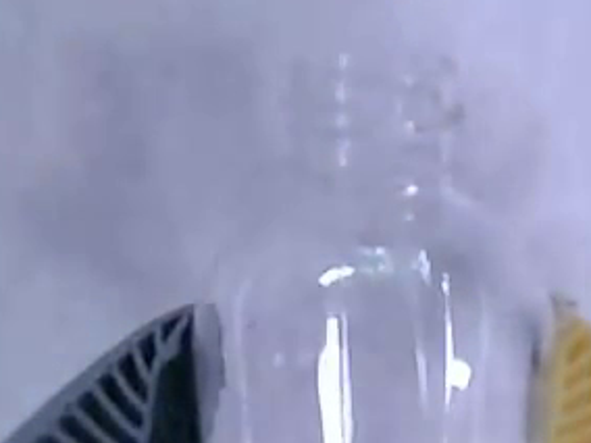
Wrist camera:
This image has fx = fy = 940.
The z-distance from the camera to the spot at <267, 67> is 13 centimeters.
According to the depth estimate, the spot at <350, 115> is 14 centimeters from the camera.
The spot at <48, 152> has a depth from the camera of 13 centimeters.
